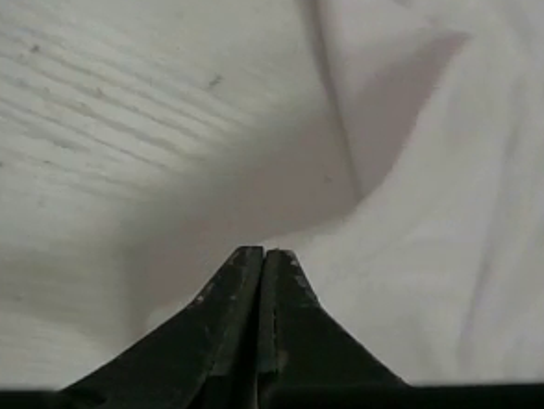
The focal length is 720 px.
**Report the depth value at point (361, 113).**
26.0 centimetres

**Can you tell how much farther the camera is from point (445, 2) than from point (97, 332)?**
7.2 centimetres

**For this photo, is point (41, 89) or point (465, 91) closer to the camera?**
Point (41, 89)

